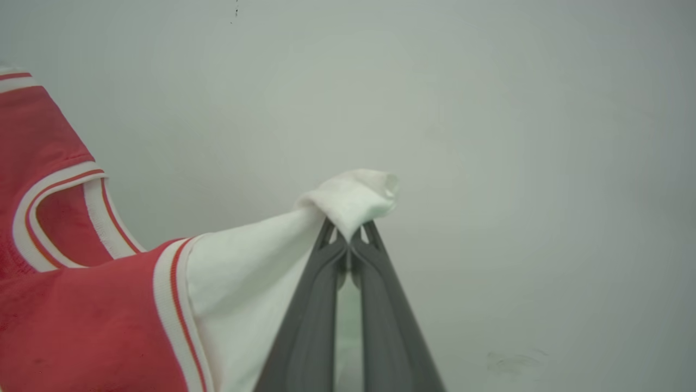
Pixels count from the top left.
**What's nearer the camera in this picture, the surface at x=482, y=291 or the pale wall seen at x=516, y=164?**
pale wall seen at x=516, y=164

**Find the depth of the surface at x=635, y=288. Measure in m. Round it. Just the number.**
0.37

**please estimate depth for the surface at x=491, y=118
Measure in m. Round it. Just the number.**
0.36

